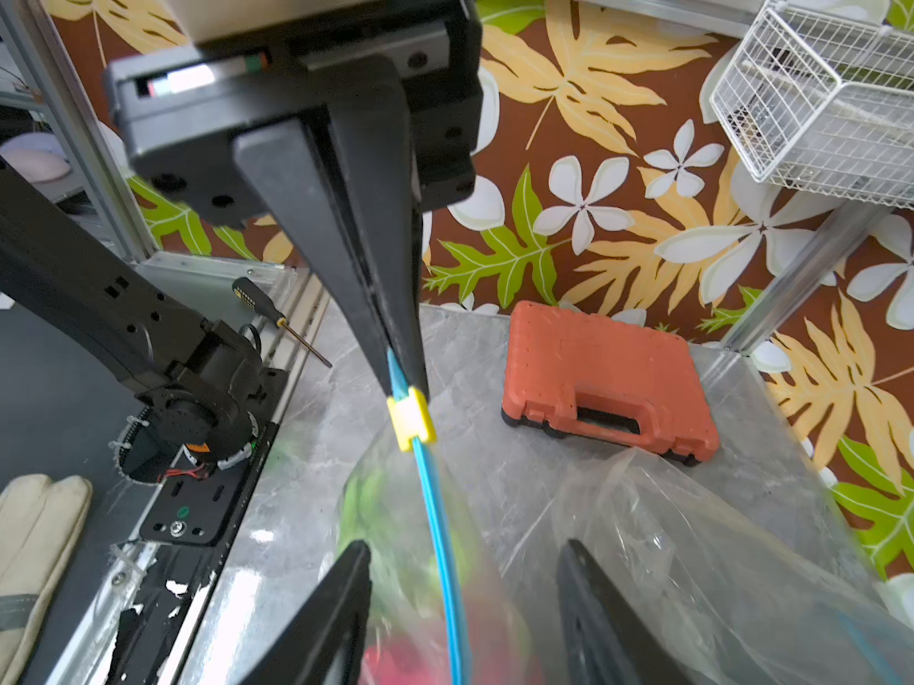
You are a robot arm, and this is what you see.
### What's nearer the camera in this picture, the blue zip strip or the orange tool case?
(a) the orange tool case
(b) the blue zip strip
b

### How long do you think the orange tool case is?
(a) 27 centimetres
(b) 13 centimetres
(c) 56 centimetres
a

